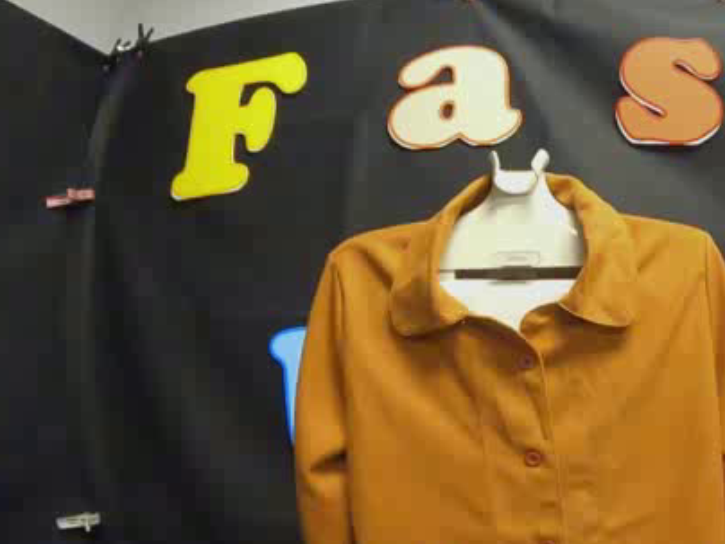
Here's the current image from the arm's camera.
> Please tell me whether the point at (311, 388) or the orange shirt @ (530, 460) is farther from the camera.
The point at (311, 388)
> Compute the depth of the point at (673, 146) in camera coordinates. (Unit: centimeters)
88.6 centimeters
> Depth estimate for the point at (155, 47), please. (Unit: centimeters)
122.2 centimeters
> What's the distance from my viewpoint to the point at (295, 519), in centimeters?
97.2 centimeters
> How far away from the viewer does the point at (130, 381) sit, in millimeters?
1090 millimeters
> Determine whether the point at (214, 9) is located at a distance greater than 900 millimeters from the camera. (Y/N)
Y
